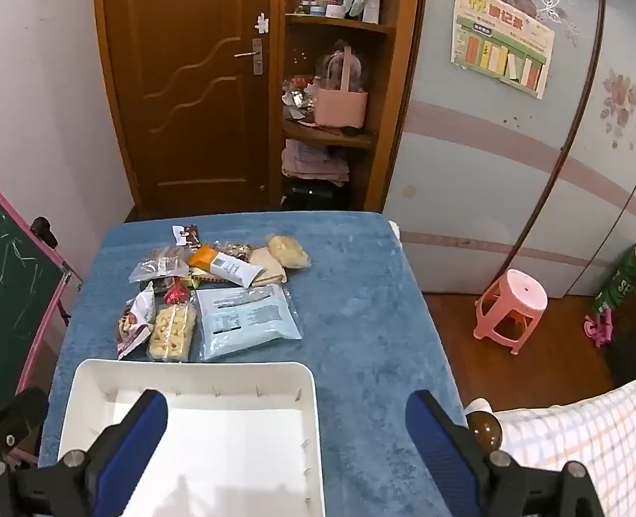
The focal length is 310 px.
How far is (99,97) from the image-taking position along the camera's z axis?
44.60 inches

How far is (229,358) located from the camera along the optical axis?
0.439 metres

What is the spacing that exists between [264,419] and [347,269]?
0.323 m

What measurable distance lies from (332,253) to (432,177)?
0.646 metres

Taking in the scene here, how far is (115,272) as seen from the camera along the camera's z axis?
535 millimetres

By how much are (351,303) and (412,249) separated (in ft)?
2.788

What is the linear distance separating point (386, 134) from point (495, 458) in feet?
3.221

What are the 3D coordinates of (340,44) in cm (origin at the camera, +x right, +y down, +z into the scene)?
(9.7, -76.2, 91.2)

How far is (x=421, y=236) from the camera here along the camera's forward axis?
1.252m

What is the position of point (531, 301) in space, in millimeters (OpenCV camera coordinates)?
(957, 147, 1148)

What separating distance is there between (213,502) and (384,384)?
0.970ft

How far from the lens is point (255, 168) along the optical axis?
1.684 meters

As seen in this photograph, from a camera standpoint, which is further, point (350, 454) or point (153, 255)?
point (153, 255)

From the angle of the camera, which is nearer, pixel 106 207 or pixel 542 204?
pixel 542 204

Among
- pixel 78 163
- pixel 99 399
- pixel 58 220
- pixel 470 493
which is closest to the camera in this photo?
pixel 470 493

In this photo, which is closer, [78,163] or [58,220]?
[58,220]

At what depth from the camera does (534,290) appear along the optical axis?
1201 mm

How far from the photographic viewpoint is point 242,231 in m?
0.651

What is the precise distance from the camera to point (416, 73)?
0.789 metres

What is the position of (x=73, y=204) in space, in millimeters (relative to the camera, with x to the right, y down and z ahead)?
(-1062, -287, 1056)

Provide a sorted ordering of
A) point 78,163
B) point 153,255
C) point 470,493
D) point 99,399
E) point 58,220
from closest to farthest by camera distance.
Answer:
point 470,493 → point 99,399 → point 153,255 → point 58,220 → point 78,163

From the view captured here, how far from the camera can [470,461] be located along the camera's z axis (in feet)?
0.215

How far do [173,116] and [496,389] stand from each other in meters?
2.055
